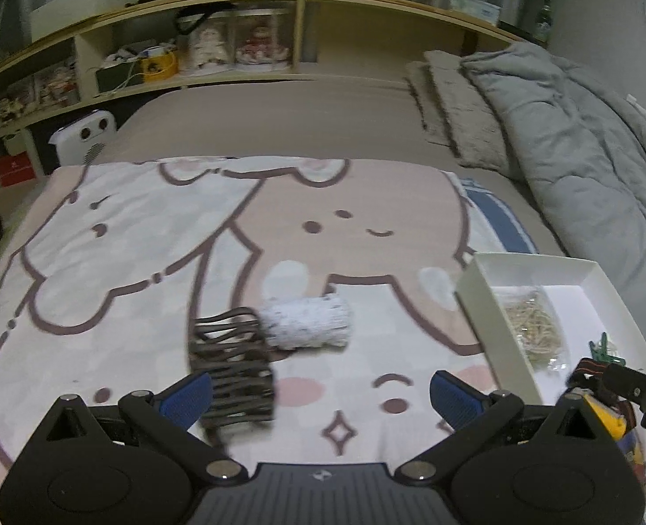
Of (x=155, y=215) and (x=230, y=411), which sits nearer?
(x=230, y=411)

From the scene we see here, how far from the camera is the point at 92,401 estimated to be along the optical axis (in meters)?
0.213

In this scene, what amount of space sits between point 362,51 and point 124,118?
2.757 feet

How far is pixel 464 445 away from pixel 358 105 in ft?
2.736

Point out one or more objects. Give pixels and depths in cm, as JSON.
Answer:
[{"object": "white yarn roll", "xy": [307, 323], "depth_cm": 26.3}, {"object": "dark coil", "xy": [234, 372], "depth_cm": 21.9}, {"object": "cartoon blanket", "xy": [123, 248], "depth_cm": 34.4}]

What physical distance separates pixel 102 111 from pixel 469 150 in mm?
1013

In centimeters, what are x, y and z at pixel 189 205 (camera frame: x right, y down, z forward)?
(-17.4, -7.7, 40.6)

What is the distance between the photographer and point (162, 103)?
0.729m

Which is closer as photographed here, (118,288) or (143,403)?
(143,403)

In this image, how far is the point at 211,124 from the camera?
0.626 m

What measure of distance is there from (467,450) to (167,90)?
1103 mm

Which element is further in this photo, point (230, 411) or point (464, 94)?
point (464, 94)

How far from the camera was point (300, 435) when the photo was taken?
0.226 meters

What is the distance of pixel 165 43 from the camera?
822 mm

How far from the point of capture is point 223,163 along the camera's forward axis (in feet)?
1.549

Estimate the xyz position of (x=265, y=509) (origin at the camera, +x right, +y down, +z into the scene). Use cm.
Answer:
(-1.0, 4.3, 4.5)

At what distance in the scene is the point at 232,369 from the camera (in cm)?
22.0

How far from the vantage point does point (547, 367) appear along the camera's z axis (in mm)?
281
